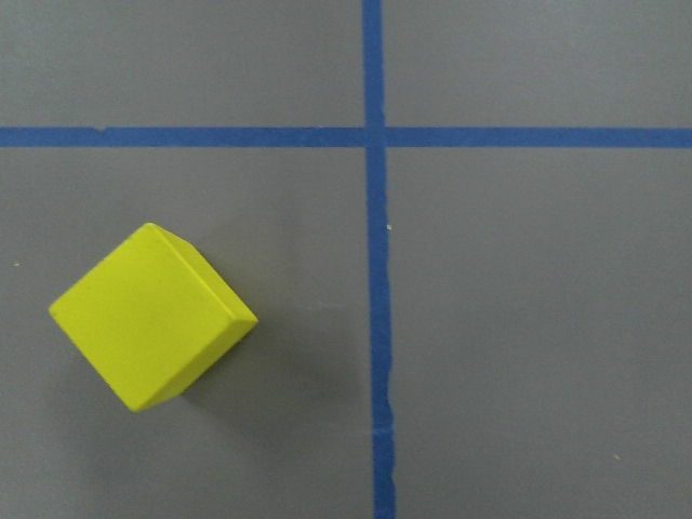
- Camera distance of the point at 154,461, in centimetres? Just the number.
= 22.6
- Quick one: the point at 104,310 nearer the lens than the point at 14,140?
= Yes.
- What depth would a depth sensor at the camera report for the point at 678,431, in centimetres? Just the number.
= 22.8
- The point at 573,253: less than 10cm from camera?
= No.
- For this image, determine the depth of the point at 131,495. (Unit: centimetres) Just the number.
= 22.4
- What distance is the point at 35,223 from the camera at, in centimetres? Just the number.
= 24.0
